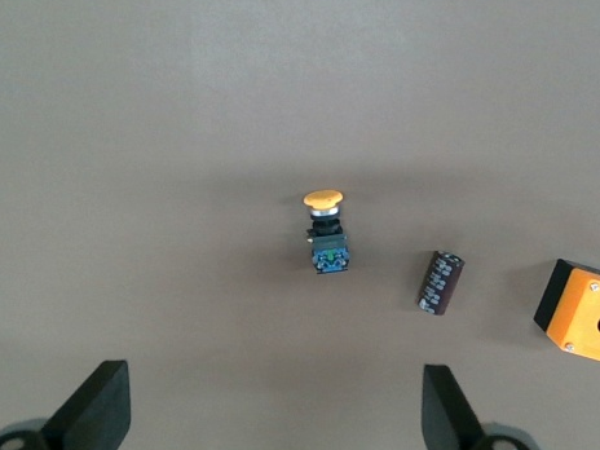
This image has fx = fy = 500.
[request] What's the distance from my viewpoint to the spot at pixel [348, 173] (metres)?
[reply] That's 0.510 m.
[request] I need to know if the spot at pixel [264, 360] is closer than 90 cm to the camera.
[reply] Yes
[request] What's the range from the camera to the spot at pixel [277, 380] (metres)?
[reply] 0.574 m from the camera.
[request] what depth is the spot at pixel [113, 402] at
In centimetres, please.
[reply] Maybe 14.4 cm.
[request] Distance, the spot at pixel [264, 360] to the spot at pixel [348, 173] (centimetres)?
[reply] Estimated: 22.8 cm.
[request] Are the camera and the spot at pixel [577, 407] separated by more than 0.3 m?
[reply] Yes
